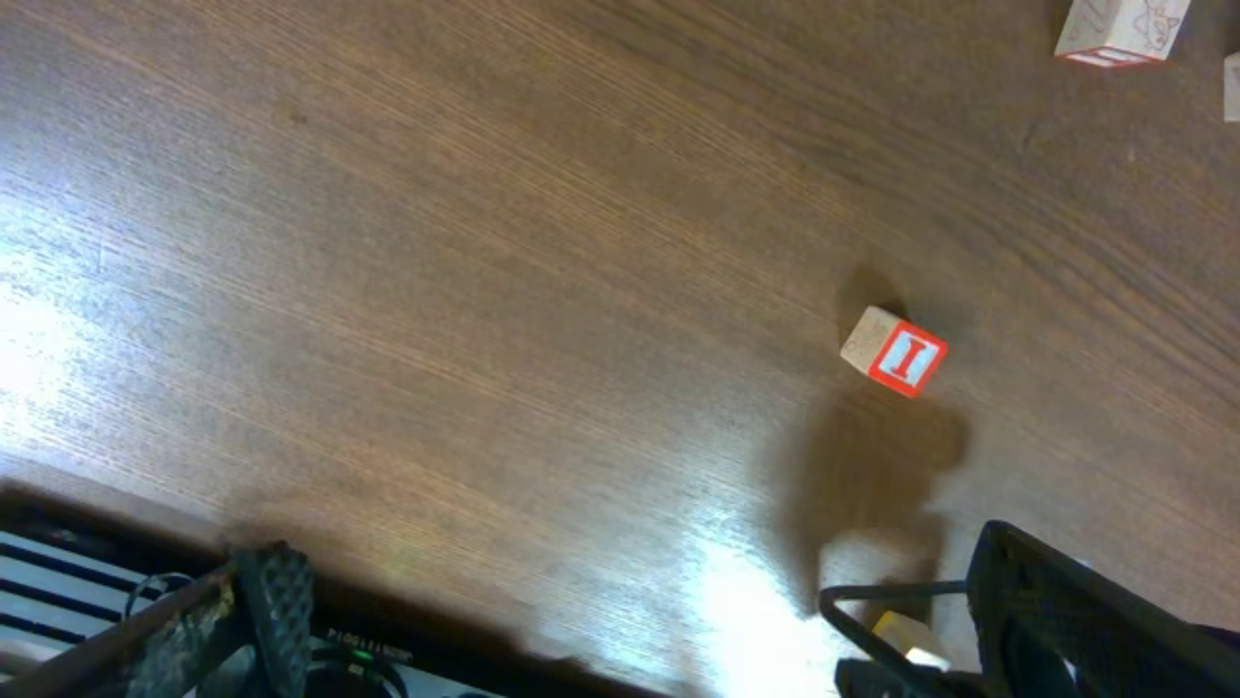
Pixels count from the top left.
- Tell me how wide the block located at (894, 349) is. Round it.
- Edge to edge, the block located at (894, 349) spans 4 centimeters.
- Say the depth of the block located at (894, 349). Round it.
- The depth of the block located at (894, 349) is 29 centimeters.
